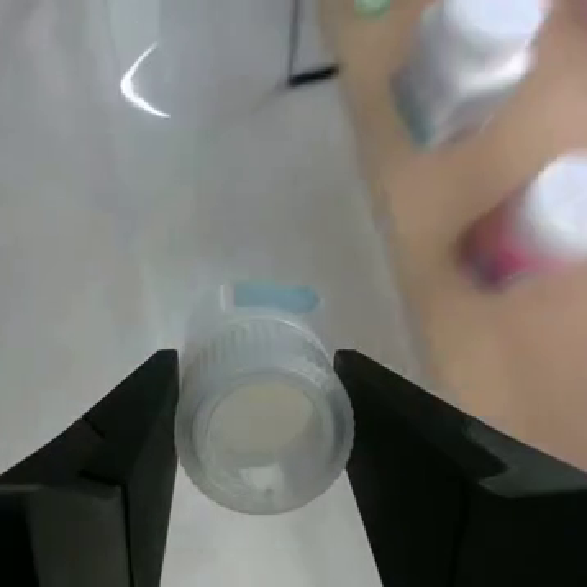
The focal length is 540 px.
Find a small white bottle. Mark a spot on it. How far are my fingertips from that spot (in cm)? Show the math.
Where the fingertips would meet: pixel (271, 380), depth ≈ 10.9 cm
Small white bottle: pixel (469, 64), depth ≈ 21.8 cm
Ahead = object depth - fingertip depth = 21.8 - 10.9 = 10.9 cm
Right of the fingertips ≈ 9.3 cm
Down from the fingertips ≈ -11.1 cm
Distance = √(ahead² + right² + down²) = √(10.9² + 9.3² + (-11.1)²) = 18.1 cm
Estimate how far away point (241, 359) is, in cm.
8.9
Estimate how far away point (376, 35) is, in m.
0.30
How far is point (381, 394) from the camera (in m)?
0.09
